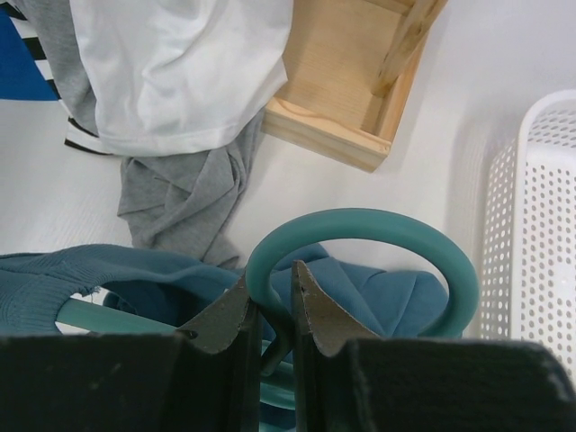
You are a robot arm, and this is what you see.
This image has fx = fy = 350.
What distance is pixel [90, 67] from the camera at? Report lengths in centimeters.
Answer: 25.8 cm
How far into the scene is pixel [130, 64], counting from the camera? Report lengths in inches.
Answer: 11.1 in
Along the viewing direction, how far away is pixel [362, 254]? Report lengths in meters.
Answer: 0.379 m
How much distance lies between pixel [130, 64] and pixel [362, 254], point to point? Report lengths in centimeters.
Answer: 28.1 cm
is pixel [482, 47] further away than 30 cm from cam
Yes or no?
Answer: Yes
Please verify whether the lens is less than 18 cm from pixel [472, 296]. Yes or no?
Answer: Yes
